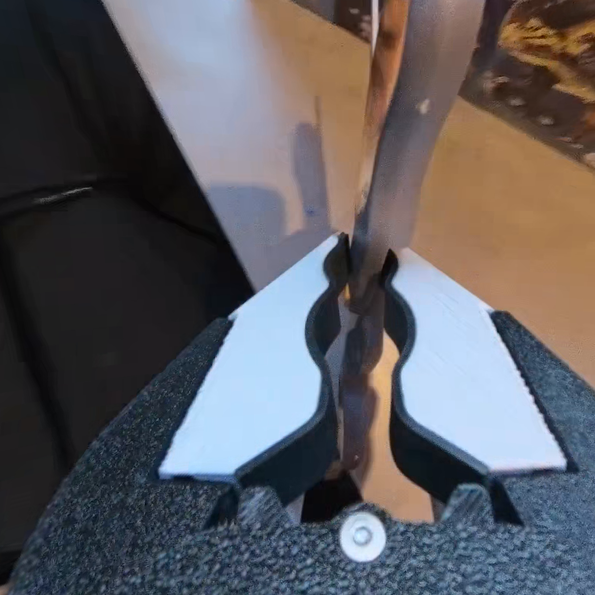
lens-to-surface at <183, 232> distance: 36.4cm.
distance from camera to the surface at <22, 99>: 34.5cm.
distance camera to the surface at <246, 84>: 24.3cm.
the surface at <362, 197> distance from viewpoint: 11.3cm.
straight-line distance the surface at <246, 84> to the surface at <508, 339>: 22.3cm.
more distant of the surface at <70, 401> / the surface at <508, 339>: The surface at <70, 401>.
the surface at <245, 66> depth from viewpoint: 24.2cm.
